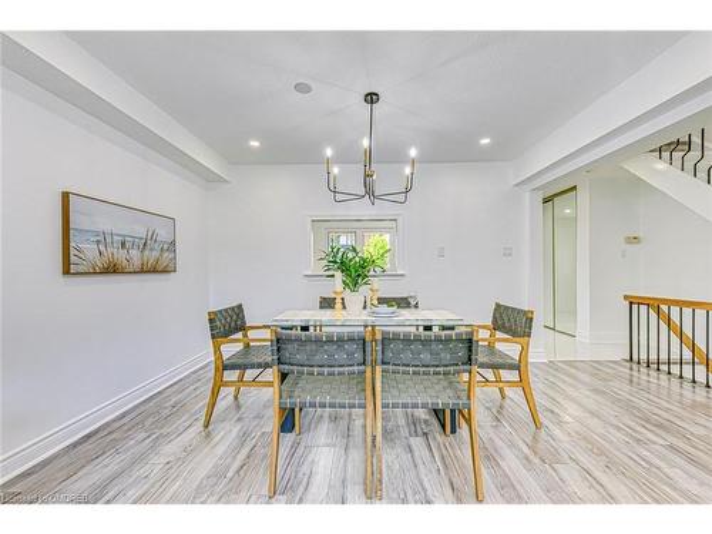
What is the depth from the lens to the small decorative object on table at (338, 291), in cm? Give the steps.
Opposite edges: (337, 271), (338, 314)
Physical size parallel to the image plane ≈ 36.3 cm
Size in the image = √((338 - 337)² + (314 - 271)²) = 43 px
Focal length ≈ 330 px
Depth = focal length × physical size / size in the image = 330 × 36.3 / 43 = 278.6 cm
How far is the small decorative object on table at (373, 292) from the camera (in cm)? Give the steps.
Opposite edges: (373, 277), (373, 307)
Physical size parallel to the image plane ≈ 24.8 cm
Size in the image = 307 - 277 = 30 px
Depth = focal length × physical size / size in the image = 330 × 24.8 / 30 = 272.8 cm
